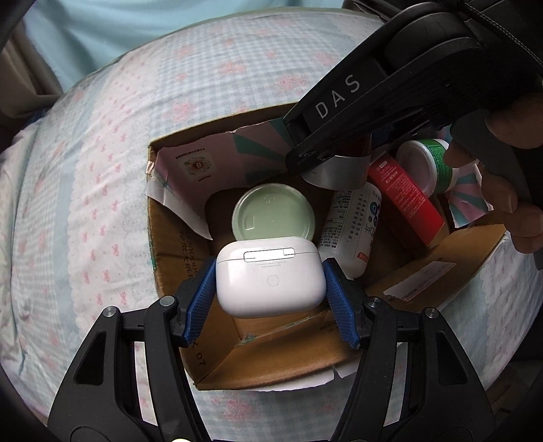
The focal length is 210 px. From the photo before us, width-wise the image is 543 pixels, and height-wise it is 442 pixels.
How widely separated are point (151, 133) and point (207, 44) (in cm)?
26.2

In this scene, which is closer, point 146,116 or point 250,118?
point 250,118

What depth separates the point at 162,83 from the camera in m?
0.30

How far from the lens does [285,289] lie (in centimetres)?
9.6

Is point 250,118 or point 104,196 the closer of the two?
point 250,118

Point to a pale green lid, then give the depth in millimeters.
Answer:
(273, 213), 174 millimeters

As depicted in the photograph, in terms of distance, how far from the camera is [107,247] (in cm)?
20.7

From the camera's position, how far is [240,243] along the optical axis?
111mm

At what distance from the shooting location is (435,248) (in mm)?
182

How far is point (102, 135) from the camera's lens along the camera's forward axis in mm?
271

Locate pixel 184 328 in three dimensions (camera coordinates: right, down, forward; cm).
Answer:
(-3.2, 4.4, 6.2)

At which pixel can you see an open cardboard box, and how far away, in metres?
(169, 272), 0.116 metres

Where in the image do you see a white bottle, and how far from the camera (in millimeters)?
(354, 231), 165 millimeters

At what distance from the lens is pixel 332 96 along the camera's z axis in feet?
0.22

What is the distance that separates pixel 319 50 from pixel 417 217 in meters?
0.35

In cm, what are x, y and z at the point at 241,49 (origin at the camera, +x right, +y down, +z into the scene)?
(-6.0, -30.8, 32.0)

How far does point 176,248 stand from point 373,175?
0.616ft

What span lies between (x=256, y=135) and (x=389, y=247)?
17.7 cm

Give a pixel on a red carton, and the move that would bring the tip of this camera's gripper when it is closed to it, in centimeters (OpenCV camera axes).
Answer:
(404,197), offset (13.3, -4.5, 5.0)

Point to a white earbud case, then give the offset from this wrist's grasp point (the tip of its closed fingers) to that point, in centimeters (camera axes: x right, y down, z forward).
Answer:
(269, 276), offset (-0.1, -0.1, -3.2)

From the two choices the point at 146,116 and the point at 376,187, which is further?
the point at 146,116

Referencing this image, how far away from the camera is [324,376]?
0.09m

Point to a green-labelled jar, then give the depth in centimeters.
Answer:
(427, 165), 16.8 centimeters
